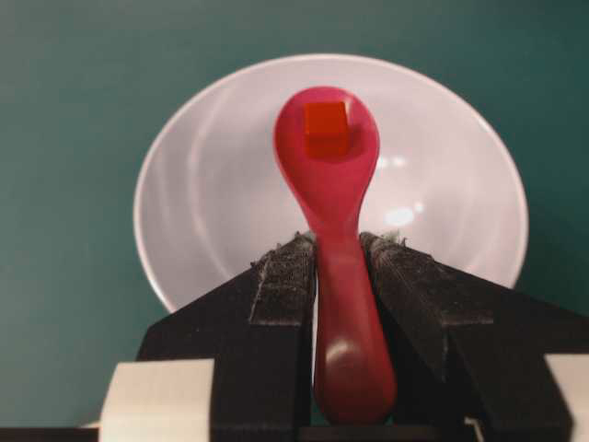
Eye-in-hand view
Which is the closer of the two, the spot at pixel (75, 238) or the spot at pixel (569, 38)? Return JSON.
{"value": "spot at pixel (75, 238)"}
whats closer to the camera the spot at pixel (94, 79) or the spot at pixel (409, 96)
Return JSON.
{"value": "spot at pixel (409, 96)"}
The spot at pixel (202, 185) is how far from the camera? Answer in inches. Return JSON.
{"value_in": 10.9}
